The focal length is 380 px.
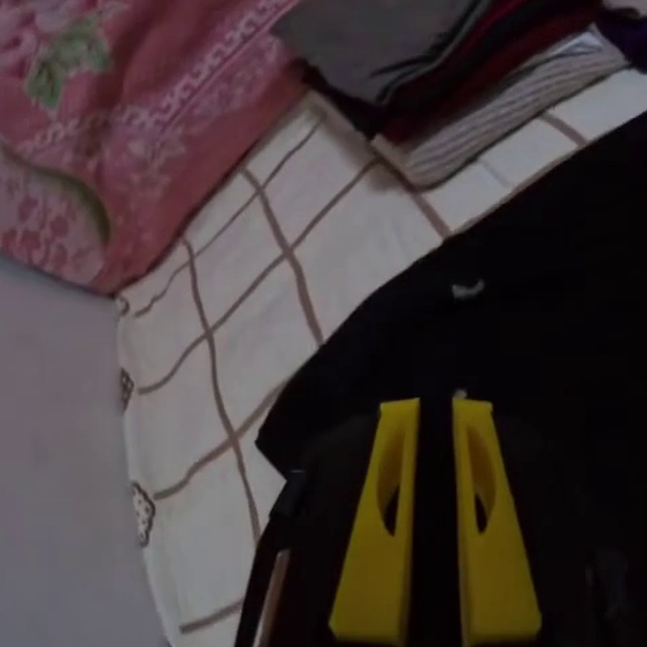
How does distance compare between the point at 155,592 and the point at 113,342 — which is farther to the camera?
the point at 113,342

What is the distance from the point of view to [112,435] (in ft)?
1.914

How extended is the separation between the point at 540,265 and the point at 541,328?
57 mm

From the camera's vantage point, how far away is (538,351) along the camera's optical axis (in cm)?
25.8

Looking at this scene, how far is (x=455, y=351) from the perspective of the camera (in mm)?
300

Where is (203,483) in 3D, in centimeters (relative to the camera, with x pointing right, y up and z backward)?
(-17.8, -21.4, -49.4)

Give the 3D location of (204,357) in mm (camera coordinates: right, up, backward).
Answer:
(-191, -49, -600)

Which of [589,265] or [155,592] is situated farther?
[155,592]

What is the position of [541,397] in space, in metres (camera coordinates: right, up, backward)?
(0.161, -0.051, -0.243)

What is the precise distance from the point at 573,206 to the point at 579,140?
0.126m

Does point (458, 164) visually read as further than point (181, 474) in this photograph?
No

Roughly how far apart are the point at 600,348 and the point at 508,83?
311 millimetres

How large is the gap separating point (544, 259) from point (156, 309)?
70.6 centimetres

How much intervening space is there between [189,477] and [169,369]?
0.678ft

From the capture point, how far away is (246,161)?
2.281 ft

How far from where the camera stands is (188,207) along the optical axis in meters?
0.716

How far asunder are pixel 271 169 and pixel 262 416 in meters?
0.449

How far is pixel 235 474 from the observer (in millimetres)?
467

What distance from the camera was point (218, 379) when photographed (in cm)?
55.8

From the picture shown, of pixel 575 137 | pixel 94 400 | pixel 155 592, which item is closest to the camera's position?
pixel 575 137

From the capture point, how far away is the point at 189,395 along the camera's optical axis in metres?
0.588

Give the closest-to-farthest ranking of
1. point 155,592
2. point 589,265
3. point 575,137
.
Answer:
1. point 589,265
2. point 575,137
3. point 155,592

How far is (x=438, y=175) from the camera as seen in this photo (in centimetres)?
41.3
